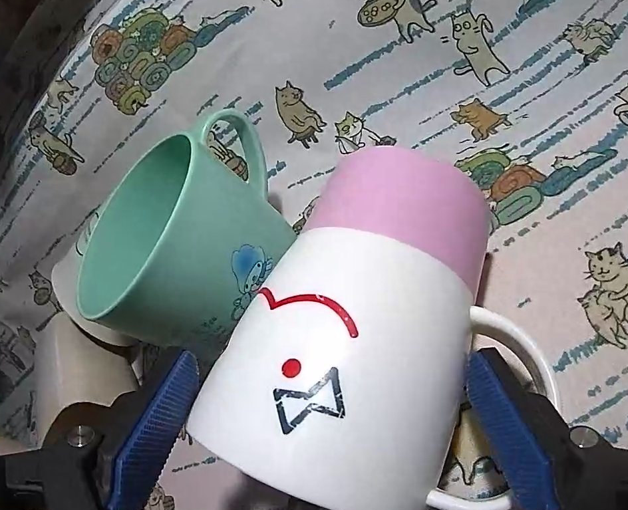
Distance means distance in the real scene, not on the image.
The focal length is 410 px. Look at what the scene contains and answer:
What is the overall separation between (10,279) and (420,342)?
1.341ft

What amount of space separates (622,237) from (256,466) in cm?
14.5

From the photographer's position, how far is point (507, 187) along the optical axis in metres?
0.163

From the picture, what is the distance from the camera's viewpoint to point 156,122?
0.254 meters

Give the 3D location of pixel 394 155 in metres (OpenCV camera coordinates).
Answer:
(0.027, -0.033, 0.131)

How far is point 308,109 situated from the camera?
0.826ft

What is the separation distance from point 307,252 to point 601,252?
0.109 m

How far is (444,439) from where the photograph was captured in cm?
10.1

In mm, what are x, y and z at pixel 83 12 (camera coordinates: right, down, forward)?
(-208, -211, 273)

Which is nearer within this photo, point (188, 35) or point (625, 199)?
point (625, 199)

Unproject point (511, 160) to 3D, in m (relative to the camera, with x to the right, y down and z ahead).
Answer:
(0.090, -0.043, 0.169)

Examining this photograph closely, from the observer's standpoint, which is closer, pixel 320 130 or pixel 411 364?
pixel 411 364

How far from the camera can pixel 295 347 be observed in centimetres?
9.8

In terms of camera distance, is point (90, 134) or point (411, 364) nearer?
point (411, 364)

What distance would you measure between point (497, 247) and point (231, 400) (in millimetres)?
119

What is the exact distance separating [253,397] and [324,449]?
2.1 centimetres

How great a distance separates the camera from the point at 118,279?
0.187 m

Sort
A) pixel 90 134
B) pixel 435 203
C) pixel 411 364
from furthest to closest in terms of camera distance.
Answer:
1. pixel 90 134
2. pixel 435 203
3. pixel 411 364

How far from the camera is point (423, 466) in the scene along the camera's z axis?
92mm

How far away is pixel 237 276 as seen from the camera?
0.157 metres

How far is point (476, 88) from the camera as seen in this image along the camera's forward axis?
0.219m

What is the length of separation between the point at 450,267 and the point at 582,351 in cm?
6.0

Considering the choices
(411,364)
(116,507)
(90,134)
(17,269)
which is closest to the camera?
(116,507)
